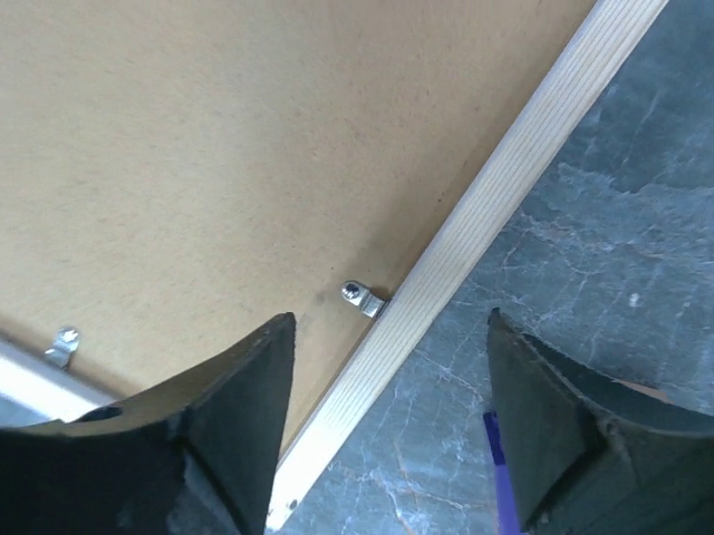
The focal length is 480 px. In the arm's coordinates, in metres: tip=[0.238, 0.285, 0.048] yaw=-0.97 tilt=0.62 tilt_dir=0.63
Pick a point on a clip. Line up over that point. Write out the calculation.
Clip: at (360, 297)
Spot straight below the gripper: (393, 292)
Error right in the picture ~ -0.012 m
Error up in the picture ~ -0.002 m
Picture right, in the arm's axes = (cos(yaw), sin(yaw)) = (cos(-0.97), sin(-0.97)) = (0.565, -0.825)
Picture up, in the arm's axes = (-sin(yaw), cos(yaw)) = (0.825, 0.565)
Move = error right * picture right + error up * picture up = -0.012 * (0.565, -0.825) + (-0.002) * (0.825, 0.565) = (-0.008, 0.009) m
New position = tip + move = (0.238, 0.285) + (-0.008, 0.009) = (0.230, 0.294) m
Length of the move = sqrt((-0.008)**2 + 0.009**2) = 0.012 m
Lined up to begin with (within 0.02 m)? 0.012 < 0.02, so yes
